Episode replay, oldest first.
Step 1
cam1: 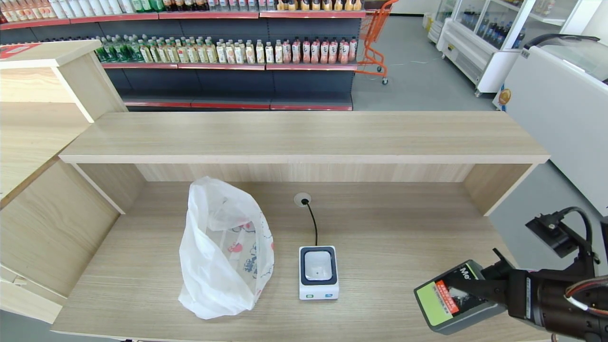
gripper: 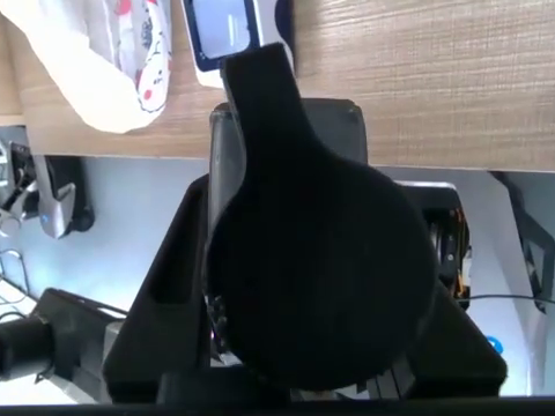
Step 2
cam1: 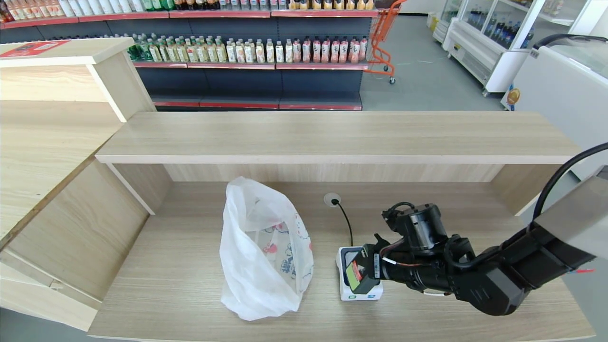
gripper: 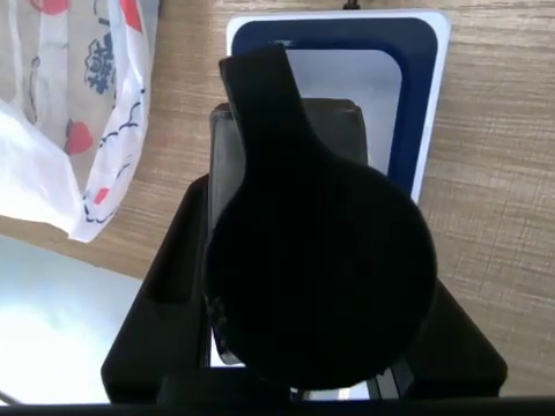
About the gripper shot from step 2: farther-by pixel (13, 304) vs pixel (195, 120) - 120.8 cm.
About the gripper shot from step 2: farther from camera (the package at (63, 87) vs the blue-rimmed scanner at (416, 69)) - The package.
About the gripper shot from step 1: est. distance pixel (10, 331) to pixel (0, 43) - 59.5 cm.
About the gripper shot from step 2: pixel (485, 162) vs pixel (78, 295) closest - Pixel (485, 162).
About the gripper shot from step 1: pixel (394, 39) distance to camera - 34.3 cm.
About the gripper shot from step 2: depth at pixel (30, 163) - 23.4 cm.
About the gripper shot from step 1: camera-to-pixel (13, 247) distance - 276.2 cm.
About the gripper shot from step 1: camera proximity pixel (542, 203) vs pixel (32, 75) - Pixel (32, 75).
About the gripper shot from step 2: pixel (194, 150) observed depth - 26.1 cm.
